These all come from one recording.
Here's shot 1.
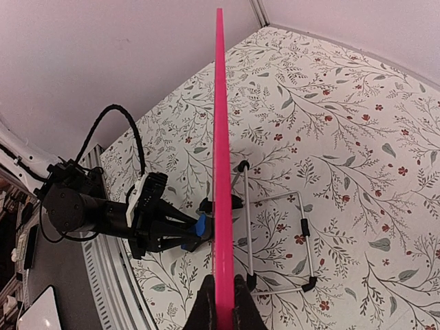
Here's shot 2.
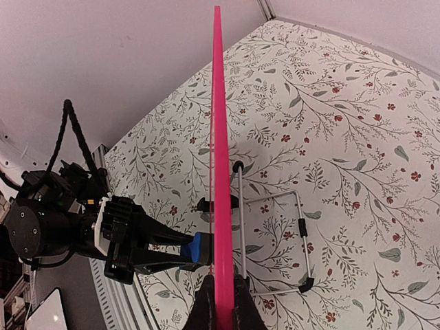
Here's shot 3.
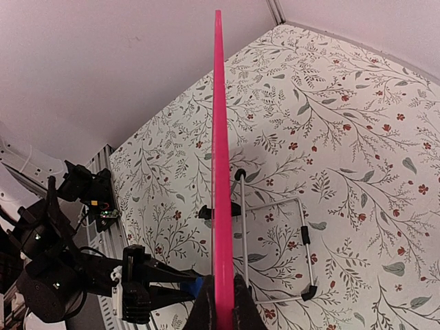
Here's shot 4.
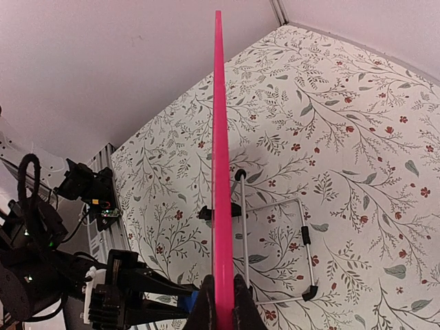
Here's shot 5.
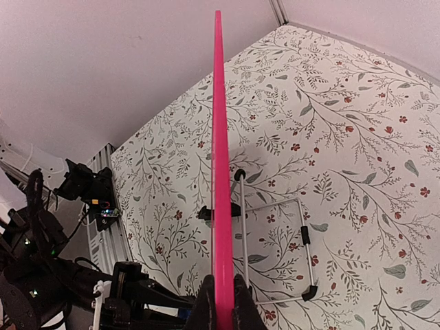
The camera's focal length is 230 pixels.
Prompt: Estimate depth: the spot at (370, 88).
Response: 0.389 m

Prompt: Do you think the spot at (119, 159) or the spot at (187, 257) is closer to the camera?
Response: The spot at (187, 257)

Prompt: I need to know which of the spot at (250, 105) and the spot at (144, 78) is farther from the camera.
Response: The spot at (144, 78)

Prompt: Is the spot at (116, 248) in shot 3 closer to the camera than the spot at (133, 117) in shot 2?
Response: Yes

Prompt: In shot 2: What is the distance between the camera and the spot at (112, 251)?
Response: 0.229 m

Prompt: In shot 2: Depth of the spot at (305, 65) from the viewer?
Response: 0.485 m

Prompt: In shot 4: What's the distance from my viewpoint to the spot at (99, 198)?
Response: 0.513 m

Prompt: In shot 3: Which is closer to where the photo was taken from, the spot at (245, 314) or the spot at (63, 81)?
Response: The spot at (245, 314)

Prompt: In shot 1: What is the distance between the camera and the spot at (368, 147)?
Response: 0.343 m

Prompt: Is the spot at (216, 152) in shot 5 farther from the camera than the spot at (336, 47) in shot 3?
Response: No

